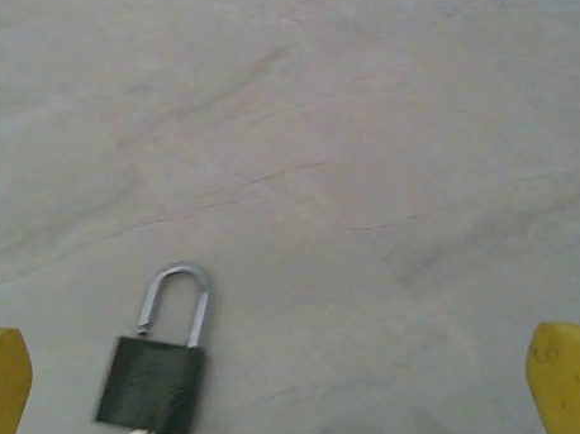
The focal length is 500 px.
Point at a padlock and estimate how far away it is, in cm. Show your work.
Location: (152, 386)
Edges: (141, 429), (190, 263)
Apparent size = √((190 − 141)² + (429 − 263)²) = 173 px
Physical size ≈ 5.9 cm
Distance from the camera = focal length × physical size ÷ apparent size = 500 × 5.9 ÷ 173 = 17.1 cm
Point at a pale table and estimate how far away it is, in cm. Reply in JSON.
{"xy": [376, 113], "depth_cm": 22.2}
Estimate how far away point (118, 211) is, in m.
0.21
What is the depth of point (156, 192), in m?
0.21
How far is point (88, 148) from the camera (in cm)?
23.2
